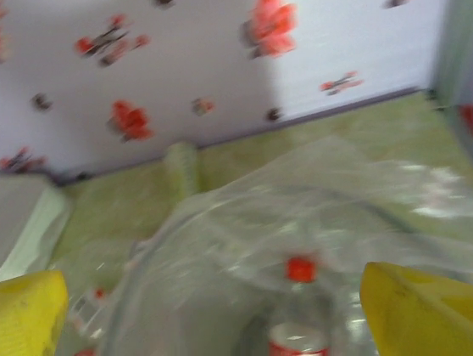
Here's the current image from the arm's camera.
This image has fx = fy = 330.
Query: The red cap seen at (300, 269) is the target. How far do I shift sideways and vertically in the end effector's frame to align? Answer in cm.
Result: 9.7 right / 18.5 down
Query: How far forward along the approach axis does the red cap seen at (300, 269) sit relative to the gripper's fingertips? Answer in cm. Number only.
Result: 19.4
